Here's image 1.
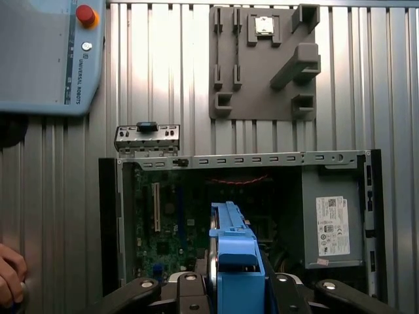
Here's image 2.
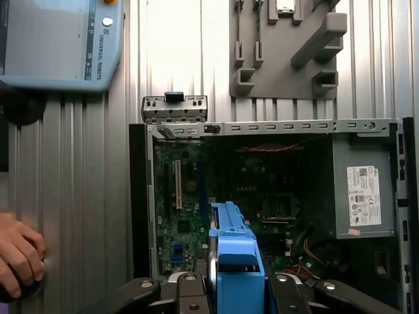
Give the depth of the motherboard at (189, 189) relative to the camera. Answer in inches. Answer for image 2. 18.1
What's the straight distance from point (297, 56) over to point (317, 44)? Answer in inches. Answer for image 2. 2.5
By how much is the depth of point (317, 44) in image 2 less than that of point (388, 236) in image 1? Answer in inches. 4.0
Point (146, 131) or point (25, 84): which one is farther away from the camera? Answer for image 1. point (25, 84)
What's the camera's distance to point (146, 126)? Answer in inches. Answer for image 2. 12.4
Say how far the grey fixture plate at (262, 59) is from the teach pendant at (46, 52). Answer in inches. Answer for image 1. 15.5
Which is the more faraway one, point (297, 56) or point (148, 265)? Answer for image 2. point (297, 56)
